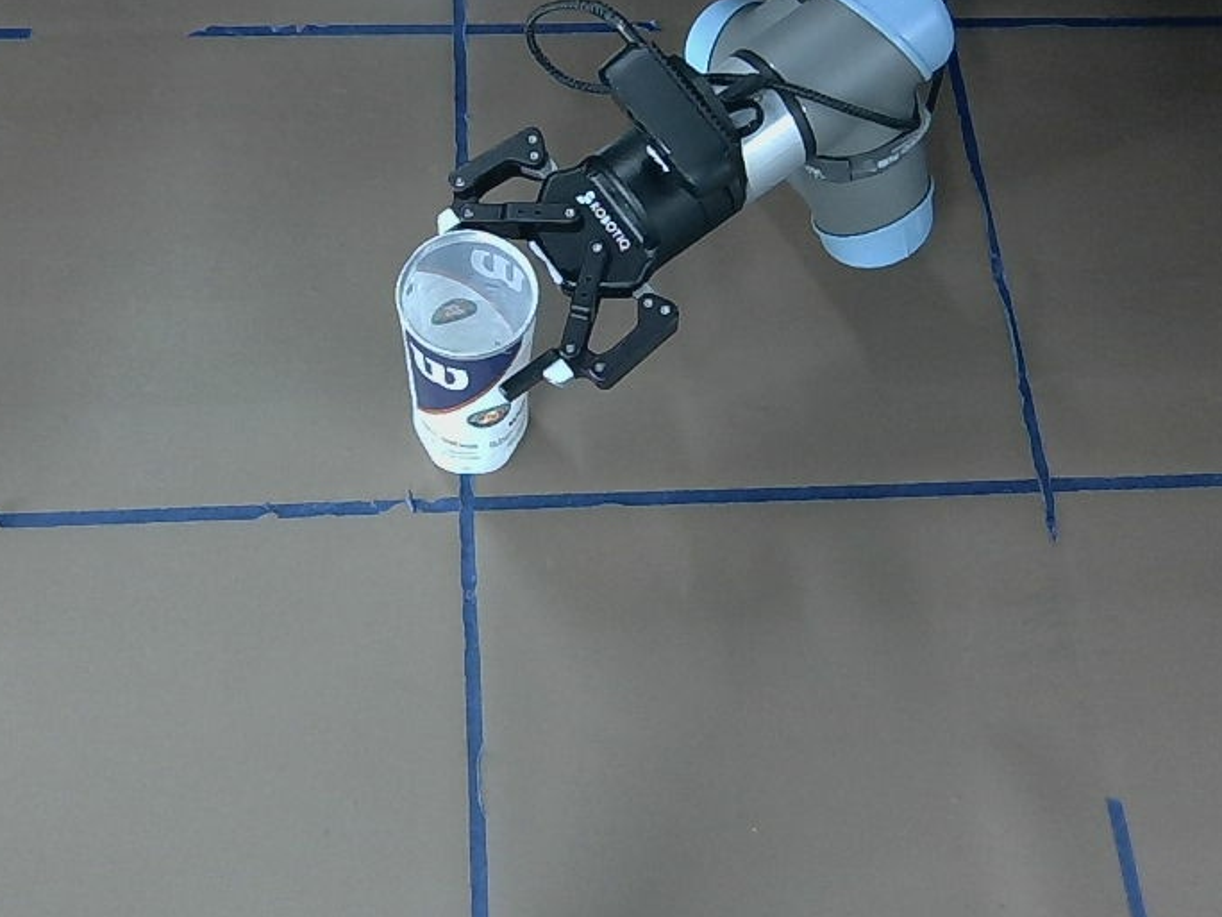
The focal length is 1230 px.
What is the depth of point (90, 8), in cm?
98.9
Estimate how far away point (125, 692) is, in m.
0.779
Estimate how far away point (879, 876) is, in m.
0.751
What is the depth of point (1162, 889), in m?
0.753
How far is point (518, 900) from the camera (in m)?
0.734
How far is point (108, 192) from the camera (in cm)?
92.3
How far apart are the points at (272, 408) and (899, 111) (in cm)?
45.6
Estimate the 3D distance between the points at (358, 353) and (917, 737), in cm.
45.3
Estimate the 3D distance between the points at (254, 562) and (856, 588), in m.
0.400
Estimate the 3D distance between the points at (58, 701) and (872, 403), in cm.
58.0
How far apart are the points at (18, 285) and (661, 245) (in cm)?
49.0
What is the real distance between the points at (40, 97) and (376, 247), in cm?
29.4
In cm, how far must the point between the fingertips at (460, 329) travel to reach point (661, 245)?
12.1
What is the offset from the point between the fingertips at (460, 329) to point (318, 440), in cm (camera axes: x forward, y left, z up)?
16.0, 10.9, -7.3
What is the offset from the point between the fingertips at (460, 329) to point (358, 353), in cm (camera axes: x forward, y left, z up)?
18.9, 8.6, -1.2
